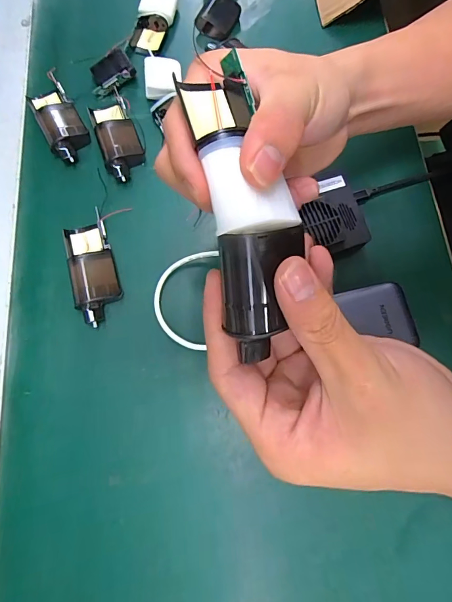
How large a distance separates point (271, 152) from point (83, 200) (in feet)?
0.87

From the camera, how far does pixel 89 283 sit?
1.069ft

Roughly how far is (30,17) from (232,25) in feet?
0.74

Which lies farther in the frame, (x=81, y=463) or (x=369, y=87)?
(x=81, y=463)

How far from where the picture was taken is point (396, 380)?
153mm

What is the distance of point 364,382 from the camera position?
150 mm

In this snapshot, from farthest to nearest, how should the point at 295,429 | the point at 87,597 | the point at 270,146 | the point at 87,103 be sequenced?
the point at 87,103 > the point at 87,597 > the point at 295,429 > the point at 270,146

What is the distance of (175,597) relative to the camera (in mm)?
330

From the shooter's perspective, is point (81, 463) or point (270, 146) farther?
point (81, 463)

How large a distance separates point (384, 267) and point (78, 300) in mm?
269

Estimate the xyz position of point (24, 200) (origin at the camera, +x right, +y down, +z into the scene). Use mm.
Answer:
(-187, -102, 356)

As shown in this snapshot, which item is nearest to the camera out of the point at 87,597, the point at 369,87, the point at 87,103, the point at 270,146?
the point at 270,146

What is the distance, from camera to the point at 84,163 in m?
0.36

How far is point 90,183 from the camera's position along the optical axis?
357mm

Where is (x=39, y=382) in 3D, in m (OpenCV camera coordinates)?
(-0.150, 0.056, 0.341)

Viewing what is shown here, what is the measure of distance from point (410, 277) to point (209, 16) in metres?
0.33

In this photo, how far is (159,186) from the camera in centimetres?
36.4

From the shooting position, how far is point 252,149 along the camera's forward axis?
14.0 cm

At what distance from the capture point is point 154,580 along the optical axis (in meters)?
0.33

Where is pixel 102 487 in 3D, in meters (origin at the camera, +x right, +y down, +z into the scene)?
(-0.092, 0.131, 0.335)

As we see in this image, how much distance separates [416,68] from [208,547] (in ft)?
1.21

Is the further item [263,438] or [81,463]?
[81,463]

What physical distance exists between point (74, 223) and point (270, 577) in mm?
320
